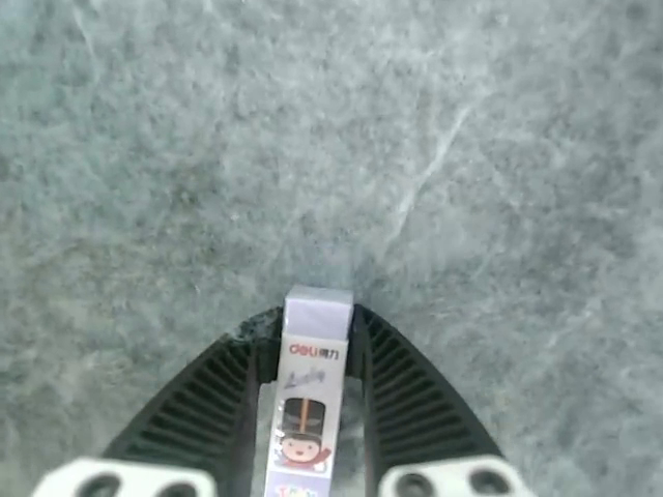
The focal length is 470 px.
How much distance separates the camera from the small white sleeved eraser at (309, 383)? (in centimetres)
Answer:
Its depth is about 12.3 cm.
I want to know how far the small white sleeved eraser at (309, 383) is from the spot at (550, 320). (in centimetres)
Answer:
Close to 7.9 cm.
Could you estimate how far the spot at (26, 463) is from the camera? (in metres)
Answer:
It's 0.156 m away.
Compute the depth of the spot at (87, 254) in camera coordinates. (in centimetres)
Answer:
14.8 cm.
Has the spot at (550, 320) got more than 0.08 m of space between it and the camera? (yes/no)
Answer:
Yes.
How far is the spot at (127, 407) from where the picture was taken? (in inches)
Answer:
Close to 6.0 in.
